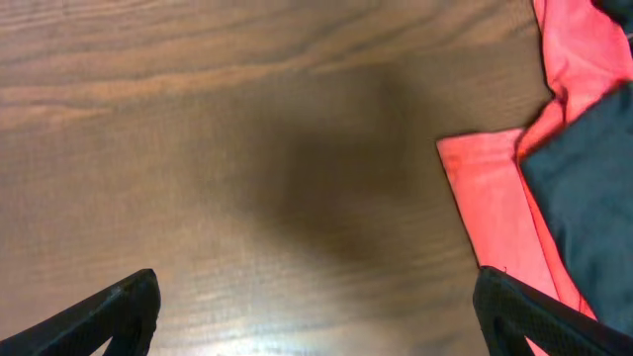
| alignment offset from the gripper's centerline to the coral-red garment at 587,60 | Right: 18.0 centimeters and up: 5.4 centimeters. |
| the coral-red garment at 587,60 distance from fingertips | 24.2 centimeters. |
